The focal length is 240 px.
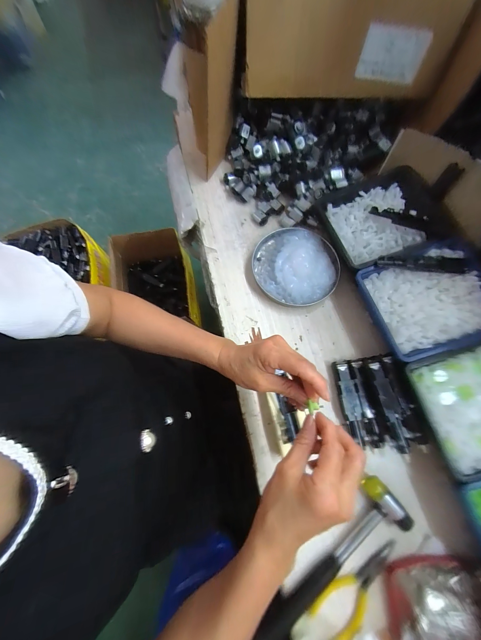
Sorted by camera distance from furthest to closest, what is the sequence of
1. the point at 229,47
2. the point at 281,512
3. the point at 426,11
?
the point at 426,11 > the point at 229,47 > the point at 281,512

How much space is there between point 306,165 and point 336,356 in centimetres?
34.5

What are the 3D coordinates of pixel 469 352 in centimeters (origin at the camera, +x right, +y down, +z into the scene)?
(31.0, 4.4, 32.8)

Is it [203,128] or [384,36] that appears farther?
[203,128]

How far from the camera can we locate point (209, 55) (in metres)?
0.30

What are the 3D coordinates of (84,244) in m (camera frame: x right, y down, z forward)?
(-0.482, -0.232, 0.745)

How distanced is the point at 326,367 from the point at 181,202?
15.94 inches

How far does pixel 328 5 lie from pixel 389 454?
2.032 ft

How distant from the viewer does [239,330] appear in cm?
39.0

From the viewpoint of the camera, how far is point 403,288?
1.189 ft

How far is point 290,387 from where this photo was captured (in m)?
0.25

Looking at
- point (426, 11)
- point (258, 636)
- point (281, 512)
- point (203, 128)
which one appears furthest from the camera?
point (203, 128)

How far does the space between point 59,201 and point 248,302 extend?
1607 millimetres

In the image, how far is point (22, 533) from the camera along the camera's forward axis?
13.6cm

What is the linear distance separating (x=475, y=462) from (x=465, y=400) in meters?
0.07

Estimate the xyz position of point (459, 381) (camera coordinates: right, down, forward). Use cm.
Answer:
(29.0, 8.1, 32.0)

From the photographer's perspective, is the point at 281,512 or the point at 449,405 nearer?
the point at 281,512

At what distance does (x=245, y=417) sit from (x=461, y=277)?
37.0 centimetres

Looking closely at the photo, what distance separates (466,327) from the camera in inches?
12.90

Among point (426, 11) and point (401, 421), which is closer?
point (401, 421)

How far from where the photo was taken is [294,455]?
0.702 feet

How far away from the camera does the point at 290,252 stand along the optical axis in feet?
1.35

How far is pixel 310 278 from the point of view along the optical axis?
392 millimetres
